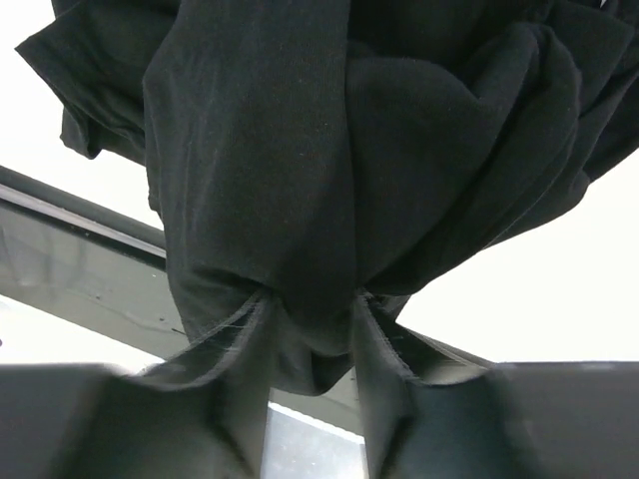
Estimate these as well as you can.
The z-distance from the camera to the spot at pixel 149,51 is 17 cm.
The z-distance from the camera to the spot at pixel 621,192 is 19 cm.
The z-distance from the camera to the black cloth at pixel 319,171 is 12 cm.
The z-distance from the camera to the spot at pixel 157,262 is 30 cm.
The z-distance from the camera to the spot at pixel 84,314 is 35 cm.
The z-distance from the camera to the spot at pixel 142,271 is 30 cm.
